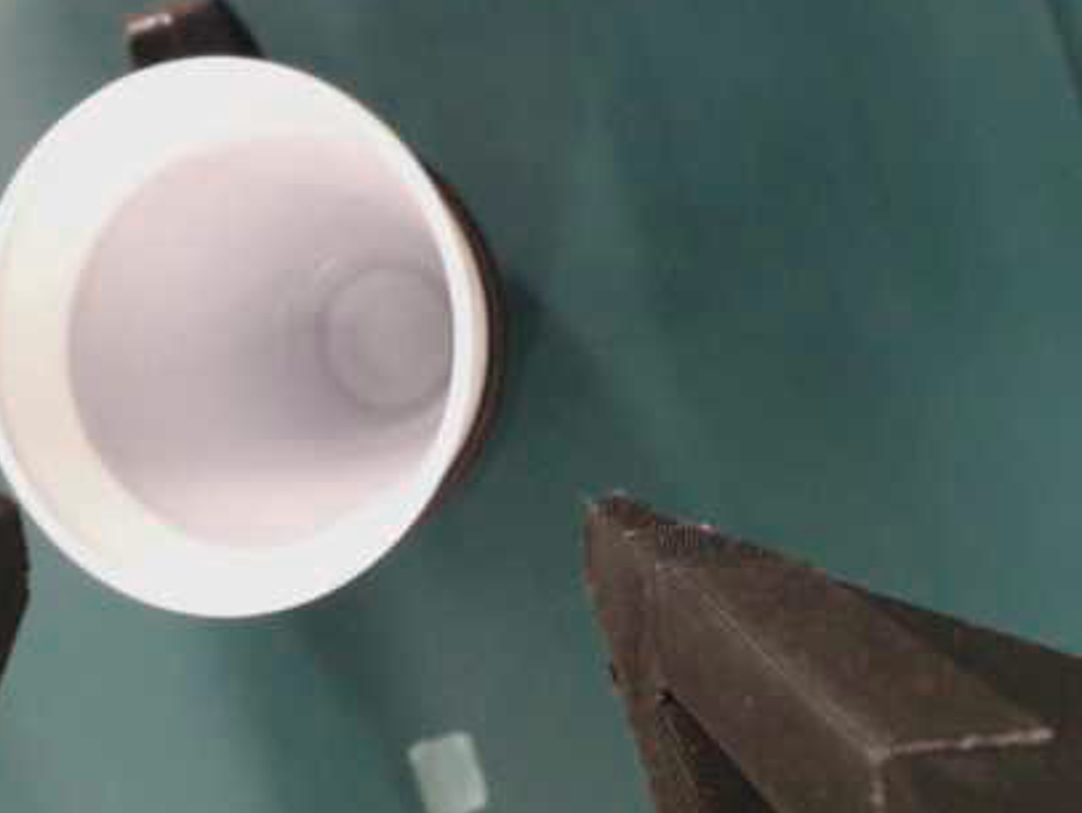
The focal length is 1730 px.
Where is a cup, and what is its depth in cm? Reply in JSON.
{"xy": [235, 315], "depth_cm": 30.6}
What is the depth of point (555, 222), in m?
0.330
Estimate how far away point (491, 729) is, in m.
0.335
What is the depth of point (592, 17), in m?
0.328
